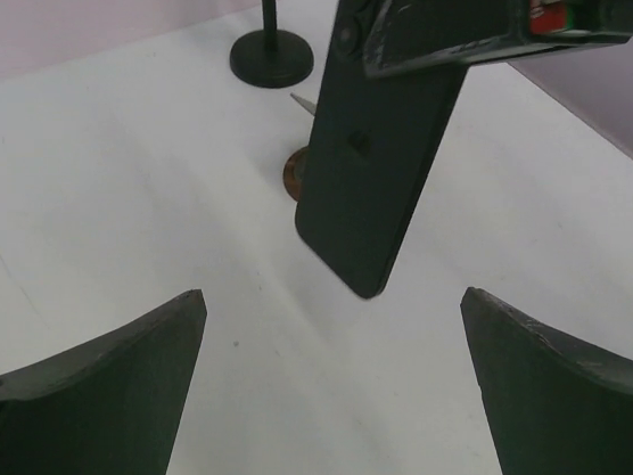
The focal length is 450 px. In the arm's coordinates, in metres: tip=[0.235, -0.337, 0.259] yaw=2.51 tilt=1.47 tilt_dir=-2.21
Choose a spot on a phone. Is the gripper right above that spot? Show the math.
Phone: pixel (375, 150)
Going straight down, the gripper lands at: (308, 425)
Offset right in the image ≈ 0.018 m
Offset up in the image ≈ 0.069 m
Image right, in the arm's axes = (cos(yaw), sin(yaw)) = (cos(2.51), sin(2.51)) = (-0.807, 0.590)
Image up, in the arm's axes = (-sin(yaw), cos(yaw)) = (-0.590, -0.807)
Move = offset right × image right + offset up × image up = 0.018 × (-0.807, 0.590) + 0.069 × (-0.590, -0.807) = (-0.055, -0.045) m
New position = tip + move = (0.235, -0.337) + (-0.055, -0.045) = (0.180, -0.382) m
Distance to move = √((-0.055)² + (-0.045)²) = 0.071 m
Lined up (within 0.02 m)? 0.071 ≥ 0.02, so no
